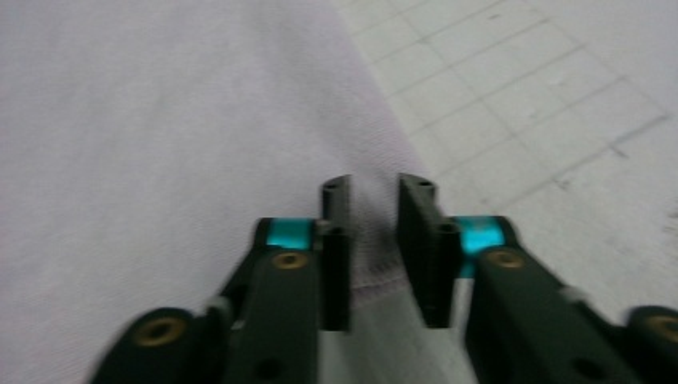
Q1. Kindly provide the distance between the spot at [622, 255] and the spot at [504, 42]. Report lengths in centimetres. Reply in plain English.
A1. I get 9.0 cm.

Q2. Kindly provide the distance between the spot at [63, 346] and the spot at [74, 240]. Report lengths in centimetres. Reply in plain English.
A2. I get 3.6 cm.

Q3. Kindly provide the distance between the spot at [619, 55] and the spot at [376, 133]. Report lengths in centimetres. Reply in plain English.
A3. I get 10.1 cm.

